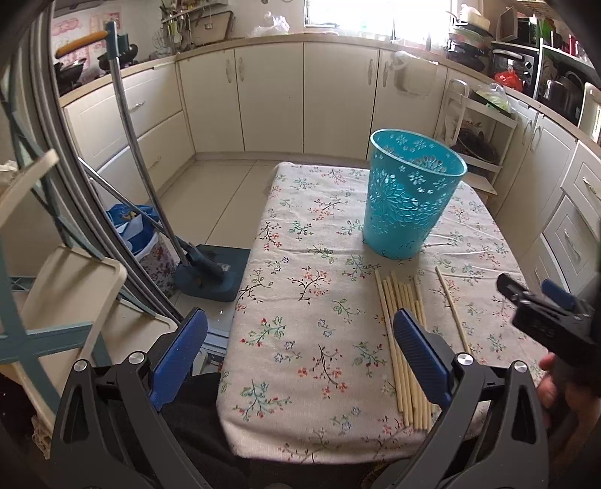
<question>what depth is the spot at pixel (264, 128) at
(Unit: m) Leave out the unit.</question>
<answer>1.232</answer>
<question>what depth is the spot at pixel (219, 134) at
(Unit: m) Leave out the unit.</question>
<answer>1.295</answer>
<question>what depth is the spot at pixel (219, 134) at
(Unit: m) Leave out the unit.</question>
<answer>1.291</answer>
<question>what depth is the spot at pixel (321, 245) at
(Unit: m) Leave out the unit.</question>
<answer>0.349</answer>
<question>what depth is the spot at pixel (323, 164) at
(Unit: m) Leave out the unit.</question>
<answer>1.358</answer>
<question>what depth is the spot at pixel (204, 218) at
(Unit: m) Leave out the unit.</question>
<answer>1.063</answer>
